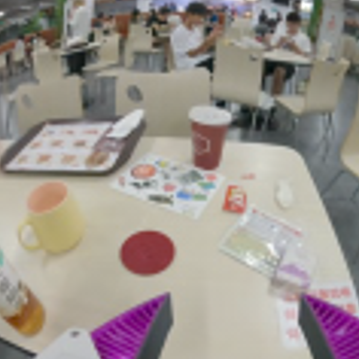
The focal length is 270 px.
the depth at the spot at pixel (293, 1), in inches?
=> 230.0 inches
Distance of the red cup seen at (208, 138) from the lens, in inches?
=> 21.8 inches
What distance separates the red coaster seen at (147, 250) from the camera, in inches?
=> 16.7 inches
